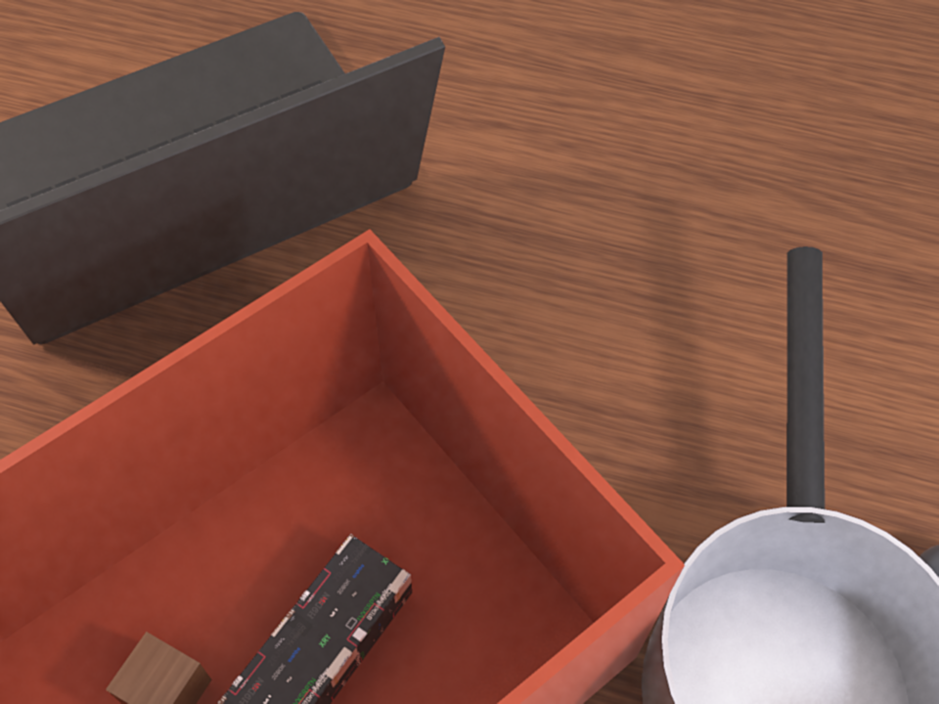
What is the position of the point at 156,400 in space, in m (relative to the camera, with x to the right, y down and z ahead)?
(-0.172, 0.027, 0.619)

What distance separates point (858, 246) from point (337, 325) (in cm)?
41.8

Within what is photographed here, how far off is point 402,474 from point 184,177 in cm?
23.9

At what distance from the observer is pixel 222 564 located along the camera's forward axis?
72.3cm

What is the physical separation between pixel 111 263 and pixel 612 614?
40.8cm

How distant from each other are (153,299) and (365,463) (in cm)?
20.9

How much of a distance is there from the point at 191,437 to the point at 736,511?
356mm

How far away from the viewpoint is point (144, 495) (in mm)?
684

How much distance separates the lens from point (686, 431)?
0.78 m

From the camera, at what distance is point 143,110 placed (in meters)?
0.90

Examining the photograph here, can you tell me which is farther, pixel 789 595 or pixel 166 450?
pixel 789 595

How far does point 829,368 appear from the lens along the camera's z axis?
805 millimetres

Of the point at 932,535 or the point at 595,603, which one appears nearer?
the point at 595,603

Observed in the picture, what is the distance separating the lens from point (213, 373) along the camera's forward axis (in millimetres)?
638

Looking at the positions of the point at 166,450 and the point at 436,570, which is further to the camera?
the point at 436,570

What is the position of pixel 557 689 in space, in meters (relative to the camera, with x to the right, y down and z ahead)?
(0.044, 0.170, 0.566)

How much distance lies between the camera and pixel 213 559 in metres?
0.72

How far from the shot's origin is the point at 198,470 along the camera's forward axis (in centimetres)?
70.7

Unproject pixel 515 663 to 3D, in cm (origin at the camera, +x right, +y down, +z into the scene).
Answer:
(2.9, 19.2, 69.3)

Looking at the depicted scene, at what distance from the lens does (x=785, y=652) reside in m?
0.70

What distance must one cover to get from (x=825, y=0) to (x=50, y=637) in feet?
2.65
